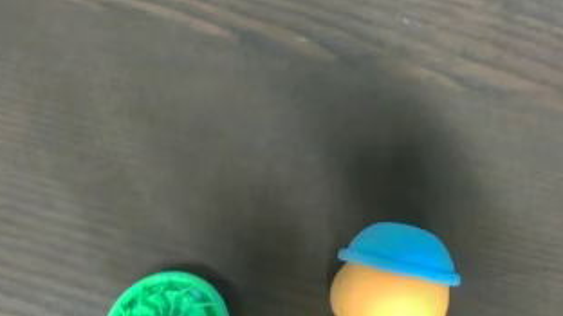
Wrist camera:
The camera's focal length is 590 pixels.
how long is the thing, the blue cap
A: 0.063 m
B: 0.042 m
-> B
